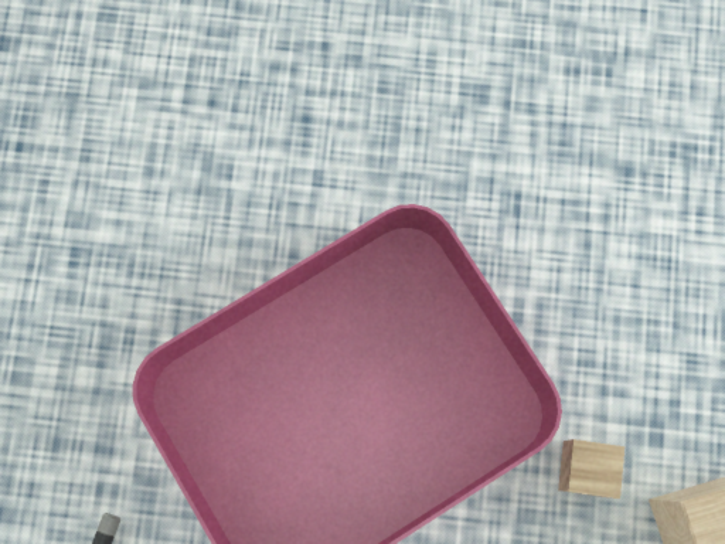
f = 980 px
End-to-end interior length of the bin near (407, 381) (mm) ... 209
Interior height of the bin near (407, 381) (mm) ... 49
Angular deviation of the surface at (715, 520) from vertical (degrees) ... 90
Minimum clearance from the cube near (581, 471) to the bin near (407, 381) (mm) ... 14
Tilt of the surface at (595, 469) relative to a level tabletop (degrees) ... 0
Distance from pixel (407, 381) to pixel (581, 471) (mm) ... 118
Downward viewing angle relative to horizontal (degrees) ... 78
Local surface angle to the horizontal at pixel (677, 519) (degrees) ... 90
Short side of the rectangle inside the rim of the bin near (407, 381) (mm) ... 162
